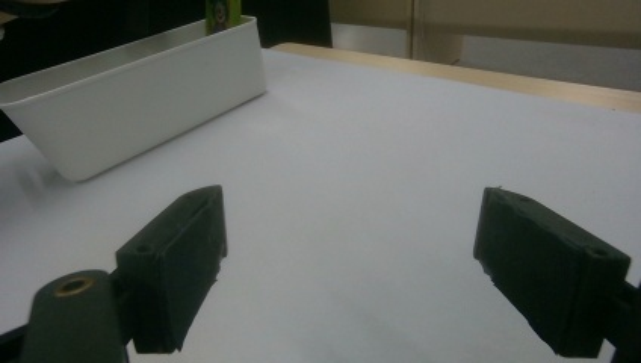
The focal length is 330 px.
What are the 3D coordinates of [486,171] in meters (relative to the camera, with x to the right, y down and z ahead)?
(0.137, -0.008, 0.271)

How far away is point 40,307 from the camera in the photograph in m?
0.06

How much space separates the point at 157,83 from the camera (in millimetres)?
352

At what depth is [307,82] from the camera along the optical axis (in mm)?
468

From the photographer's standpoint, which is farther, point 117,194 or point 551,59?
point 551,59

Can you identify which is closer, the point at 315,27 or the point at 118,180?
the point at 118,180

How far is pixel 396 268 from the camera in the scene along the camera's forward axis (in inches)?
8.32

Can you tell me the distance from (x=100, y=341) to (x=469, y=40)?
2579 mm

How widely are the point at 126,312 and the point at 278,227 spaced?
0.19m

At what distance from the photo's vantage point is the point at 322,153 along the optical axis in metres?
0.33

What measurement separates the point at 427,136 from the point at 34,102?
36.3 centimetres

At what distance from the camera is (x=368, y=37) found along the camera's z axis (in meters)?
2.38

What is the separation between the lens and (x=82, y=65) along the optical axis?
15.35 inches

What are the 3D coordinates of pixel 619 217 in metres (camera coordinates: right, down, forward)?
(0.198, 0.024, 0.216)

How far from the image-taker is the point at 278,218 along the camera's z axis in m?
0.26

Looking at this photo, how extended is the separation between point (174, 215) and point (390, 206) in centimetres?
20.0

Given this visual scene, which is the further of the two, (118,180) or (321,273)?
(118,180)

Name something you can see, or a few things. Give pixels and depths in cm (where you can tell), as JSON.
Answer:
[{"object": "white bin", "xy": [136, 97], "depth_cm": 34.3}, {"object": "phone case", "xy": [222, 14]}]
